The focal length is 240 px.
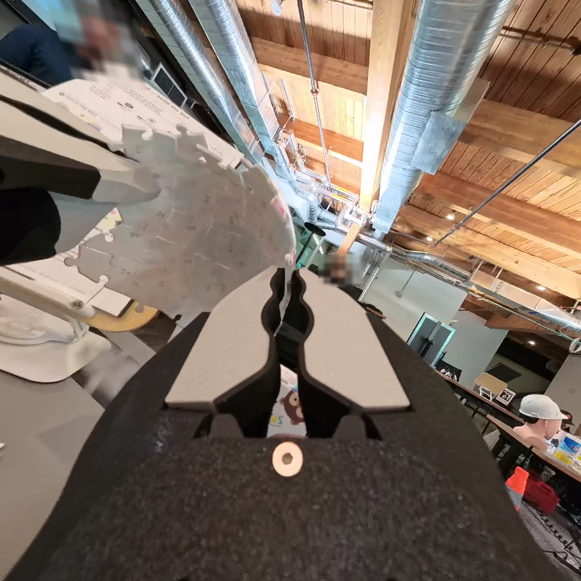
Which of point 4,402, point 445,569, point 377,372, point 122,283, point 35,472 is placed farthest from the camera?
point 4,402

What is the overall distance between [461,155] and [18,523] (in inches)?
172.11

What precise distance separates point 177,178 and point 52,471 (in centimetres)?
32.6

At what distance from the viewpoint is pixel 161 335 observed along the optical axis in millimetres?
1628

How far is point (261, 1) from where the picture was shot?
8.964 ft

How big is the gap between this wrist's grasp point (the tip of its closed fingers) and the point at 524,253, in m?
5.99

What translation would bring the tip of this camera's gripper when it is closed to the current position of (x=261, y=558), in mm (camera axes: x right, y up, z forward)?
(-4, -52, -105)

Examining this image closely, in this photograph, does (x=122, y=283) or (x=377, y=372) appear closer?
(x=377, y=372)

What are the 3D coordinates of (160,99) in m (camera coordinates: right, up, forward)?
(-0.263, 0.387, 0.493)

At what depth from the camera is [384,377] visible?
0.07 m

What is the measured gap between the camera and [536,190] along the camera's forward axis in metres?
3.12

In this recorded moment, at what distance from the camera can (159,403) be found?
63mm

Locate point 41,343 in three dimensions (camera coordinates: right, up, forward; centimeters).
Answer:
(-39.7, -8.4, 38.9)

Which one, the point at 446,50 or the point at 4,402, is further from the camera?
the point at 446,50

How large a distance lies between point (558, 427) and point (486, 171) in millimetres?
3018

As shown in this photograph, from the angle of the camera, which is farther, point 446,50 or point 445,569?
point 446,50

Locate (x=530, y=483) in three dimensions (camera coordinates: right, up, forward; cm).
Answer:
(304.7, -245.5, 309.7)

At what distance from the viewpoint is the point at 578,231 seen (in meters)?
3.19

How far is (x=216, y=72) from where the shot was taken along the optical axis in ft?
11.22

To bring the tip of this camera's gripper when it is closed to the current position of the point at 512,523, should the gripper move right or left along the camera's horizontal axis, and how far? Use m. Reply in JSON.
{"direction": "right", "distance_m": 0.041}

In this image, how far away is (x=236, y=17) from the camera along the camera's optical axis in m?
2.52

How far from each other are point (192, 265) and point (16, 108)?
100 millimetres

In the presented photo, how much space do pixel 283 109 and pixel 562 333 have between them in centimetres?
700.6

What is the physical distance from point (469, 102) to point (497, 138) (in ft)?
2.85

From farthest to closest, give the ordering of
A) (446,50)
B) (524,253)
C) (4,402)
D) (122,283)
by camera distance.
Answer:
(524,253) > (446,50) > (4,402) > (122,283)

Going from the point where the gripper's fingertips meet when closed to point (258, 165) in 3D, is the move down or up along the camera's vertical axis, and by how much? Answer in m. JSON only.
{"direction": "up", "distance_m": 0.053}

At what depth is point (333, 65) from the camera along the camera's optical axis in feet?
9.48
